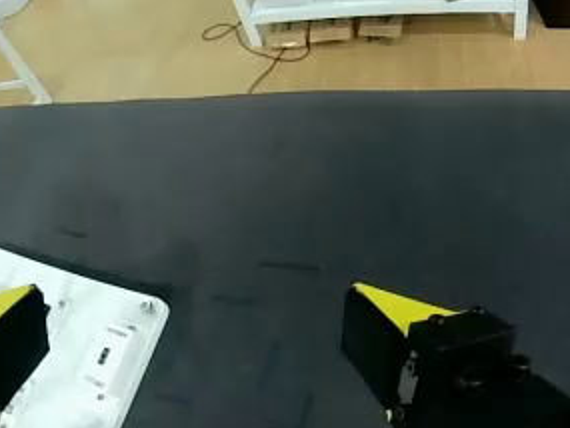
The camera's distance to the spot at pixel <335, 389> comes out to 25.1 cm.
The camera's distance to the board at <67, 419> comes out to 26.6 cm.
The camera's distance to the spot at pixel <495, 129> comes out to 31.9 cm.
